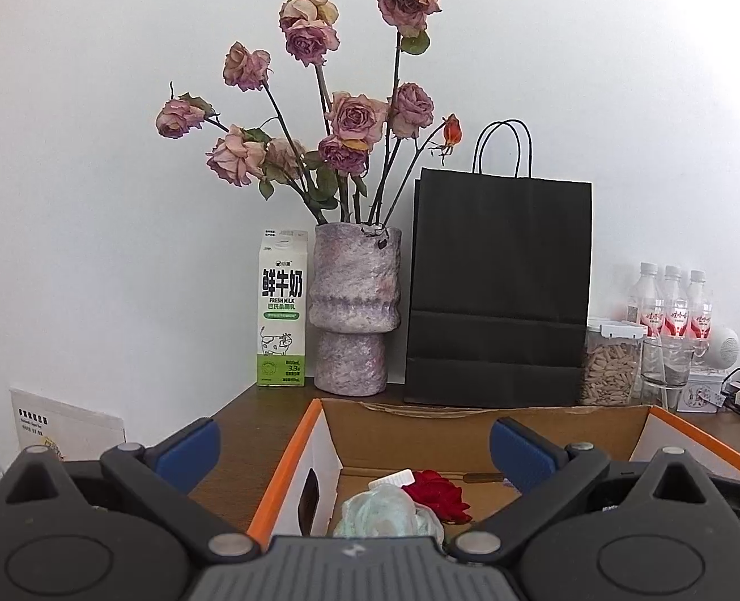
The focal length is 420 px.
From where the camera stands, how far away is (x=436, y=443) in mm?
351

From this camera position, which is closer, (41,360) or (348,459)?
(348,459)

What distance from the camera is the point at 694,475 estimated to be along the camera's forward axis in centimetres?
6.9

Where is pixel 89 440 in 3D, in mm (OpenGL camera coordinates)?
(-643, -316, -778)

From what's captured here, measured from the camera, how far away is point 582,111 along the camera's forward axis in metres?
0.627

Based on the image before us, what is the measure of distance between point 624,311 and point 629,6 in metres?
0.636

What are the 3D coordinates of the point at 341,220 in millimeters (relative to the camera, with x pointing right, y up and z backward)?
(-39, 112, -580)

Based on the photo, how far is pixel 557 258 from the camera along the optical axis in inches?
21.49

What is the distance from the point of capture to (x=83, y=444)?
78.1cm

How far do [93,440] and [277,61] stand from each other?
2.931 feet

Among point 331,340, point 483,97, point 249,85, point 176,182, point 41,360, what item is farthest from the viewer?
point 41,360

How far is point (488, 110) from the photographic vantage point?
2.121 feet

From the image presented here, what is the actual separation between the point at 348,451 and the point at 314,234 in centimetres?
38.2

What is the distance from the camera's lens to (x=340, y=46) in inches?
26.07

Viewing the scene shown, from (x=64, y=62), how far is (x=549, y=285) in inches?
46.02

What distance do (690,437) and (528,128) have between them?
54.9cm

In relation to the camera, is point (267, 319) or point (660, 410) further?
point (267, 319)

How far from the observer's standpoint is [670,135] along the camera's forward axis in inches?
23.97

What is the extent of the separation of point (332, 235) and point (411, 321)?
159 mm

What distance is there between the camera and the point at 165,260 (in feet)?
2.382

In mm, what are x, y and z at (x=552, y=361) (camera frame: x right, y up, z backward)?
(258, -84, -554)

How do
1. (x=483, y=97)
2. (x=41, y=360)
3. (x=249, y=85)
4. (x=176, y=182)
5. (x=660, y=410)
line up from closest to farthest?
(x=660, y=410) < (x=249, y=85) < (x=483, y=97) < (x=176, y=182) < (x=41, y=360)

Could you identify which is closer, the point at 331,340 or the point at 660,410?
the point at 660,410
